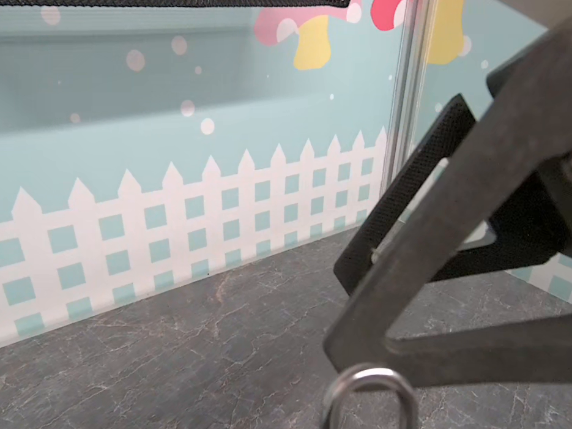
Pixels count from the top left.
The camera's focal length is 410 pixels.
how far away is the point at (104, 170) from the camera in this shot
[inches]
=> 20 in.
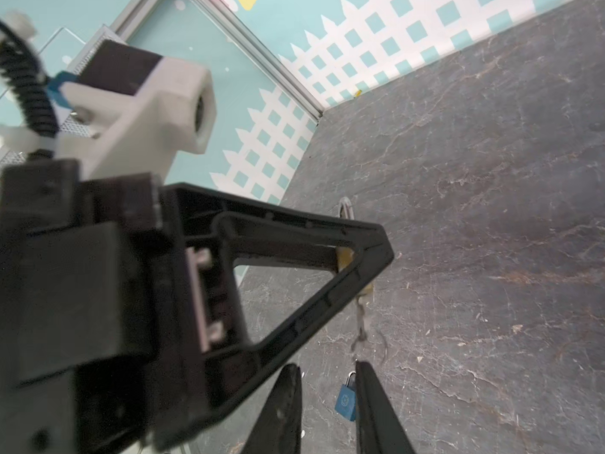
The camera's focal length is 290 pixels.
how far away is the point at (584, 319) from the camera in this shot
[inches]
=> 7 in.
